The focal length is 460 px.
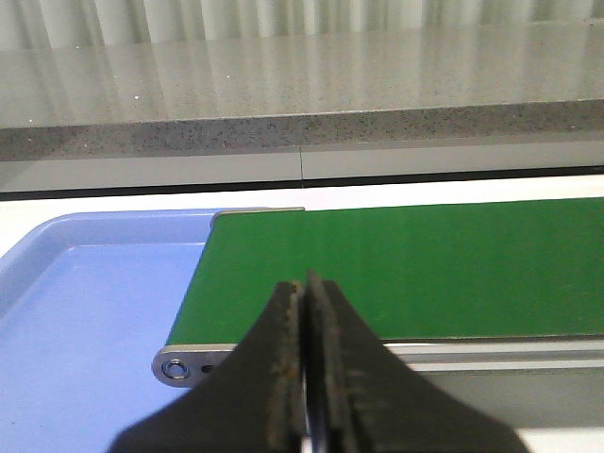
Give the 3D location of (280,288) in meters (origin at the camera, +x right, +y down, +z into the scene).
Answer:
(-0.005, 0.021, 0.115)

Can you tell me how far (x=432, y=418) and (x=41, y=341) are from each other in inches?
15.14

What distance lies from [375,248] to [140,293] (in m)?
0.215

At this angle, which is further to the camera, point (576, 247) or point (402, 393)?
point (576, 247)

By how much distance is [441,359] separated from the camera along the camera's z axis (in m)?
0.256

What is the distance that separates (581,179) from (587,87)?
114 mm

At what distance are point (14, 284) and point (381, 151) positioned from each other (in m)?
0.408

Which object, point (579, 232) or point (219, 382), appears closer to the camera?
point (219, 382)

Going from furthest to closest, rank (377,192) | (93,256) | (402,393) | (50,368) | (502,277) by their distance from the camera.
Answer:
(377,192)
(93,256)
(50,368)
(502,277)
(402,393)

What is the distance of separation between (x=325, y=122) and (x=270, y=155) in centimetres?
8.1

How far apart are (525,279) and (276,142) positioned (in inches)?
13.35

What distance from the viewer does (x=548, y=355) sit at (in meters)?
0.248

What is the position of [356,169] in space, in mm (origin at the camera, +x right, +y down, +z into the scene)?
(67, -45, 581)

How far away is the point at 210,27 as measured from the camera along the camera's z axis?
3.377 feet

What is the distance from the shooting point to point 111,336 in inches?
14.42

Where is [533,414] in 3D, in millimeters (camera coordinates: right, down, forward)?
(139, 126, 281)

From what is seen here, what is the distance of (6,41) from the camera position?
1.058 metres

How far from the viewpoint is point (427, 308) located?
27.5cm

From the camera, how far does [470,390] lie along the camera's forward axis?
27.1 cm

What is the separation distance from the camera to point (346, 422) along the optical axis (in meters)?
0.069

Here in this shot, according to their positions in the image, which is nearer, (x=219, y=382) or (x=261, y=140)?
(x=219, y=382)

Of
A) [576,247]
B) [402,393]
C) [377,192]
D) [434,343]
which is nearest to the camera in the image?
[402,393]

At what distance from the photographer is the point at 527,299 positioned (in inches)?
10.80
